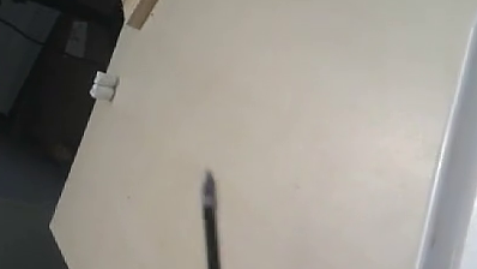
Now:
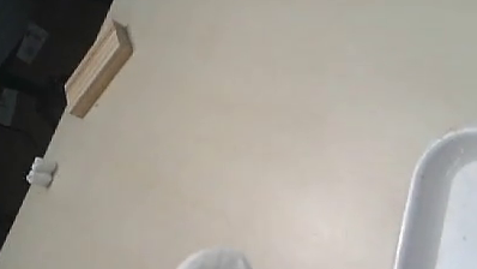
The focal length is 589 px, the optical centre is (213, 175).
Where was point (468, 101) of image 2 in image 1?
out of view
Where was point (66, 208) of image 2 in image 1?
[128, 118]
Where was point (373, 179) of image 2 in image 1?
[427, 46]
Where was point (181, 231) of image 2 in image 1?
[234, 126]
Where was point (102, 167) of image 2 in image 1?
[159, 74]
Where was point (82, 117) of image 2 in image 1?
[139, 28]
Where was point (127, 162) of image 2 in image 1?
[182, 66]
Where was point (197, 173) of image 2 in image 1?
[248, 67]
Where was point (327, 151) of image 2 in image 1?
[380, 24]
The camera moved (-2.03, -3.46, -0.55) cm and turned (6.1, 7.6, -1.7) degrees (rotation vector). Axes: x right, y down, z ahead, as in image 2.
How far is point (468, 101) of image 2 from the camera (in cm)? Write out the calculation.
Same point in image 1: out of view, so can't triangulate
Depth ≈ 31.7 cm
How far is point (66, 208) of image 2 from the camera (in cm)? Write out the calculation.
Same point in image 1: (128, 118)
Lens distortion: small
With the camera's turn undone = (128, 118) rotated by (-6.1, -7.6, 1.7) degrees = (48, 177)
Disparity in y = 177 - 208 = -31 px
Pixels from centre = 177 - 175 = 2 px
Depth = (focal length * move down - pixels from centre * move ahead) / disparity = (589 * (-3.46) - 2 * (-0.55)) / (-31) = (-2037.94 - (-1.1)) / (-31) = -2036.84 / (-31) = 65.7 cm
